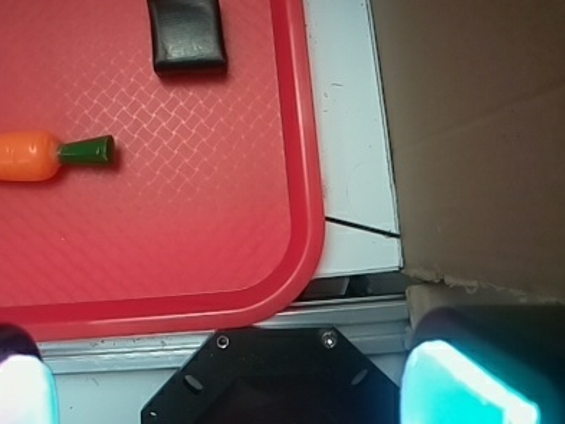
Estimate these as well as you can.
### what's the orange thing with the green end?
It looks like a toy carrot.

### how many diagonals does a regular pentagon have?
A regular pentagon has five diagonals.

### is the tray located at (189,249) further away than 76 cm from cam
Return a boolean.
false

### For the log: distance between the spot located at (357,118) and the tray located at (189,249) (cm)? No need to be exact.
14

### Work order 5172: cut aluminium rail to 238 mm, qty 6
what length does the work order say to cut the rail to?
238 mm

### Depth of the spot located at (357,118) from the viewer (cm)? No need to be exact.
32

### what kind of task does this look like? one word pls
Picking

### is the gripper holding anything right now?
No, nothing visible

